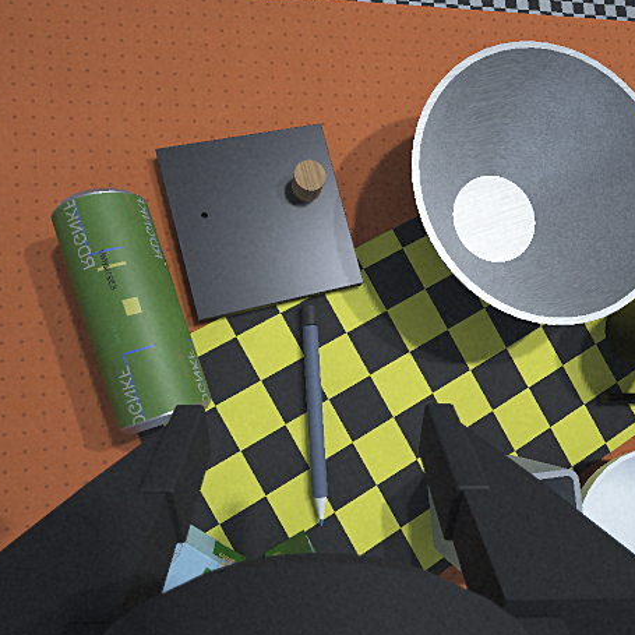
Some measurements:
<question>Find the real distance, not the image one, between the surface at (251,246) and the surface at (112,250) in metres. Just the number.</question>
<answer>0.088</answer>
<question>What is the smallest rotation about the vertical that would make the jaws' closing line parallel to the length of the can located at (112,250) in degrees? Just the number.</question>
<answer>71</answer>
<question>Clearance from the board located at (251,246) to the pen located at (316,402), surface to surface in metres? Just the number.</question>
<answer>0.005</answer>
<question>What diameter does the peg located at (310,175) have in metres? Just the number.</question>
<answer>0.021</answer>
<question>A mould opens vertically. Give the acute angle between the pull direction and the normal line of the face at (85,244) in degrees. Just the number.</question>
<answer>19</answer>
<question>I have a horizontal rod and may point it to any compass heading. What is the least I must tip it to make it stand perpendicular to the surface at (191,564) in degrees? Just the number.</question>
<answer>90</answer>
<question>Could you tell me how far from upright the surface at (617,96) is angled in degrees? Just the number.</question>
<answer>25</answer>
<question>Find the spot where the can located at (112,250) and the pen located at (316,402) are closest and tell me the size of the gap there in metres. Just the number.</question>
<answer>0.062</answer>
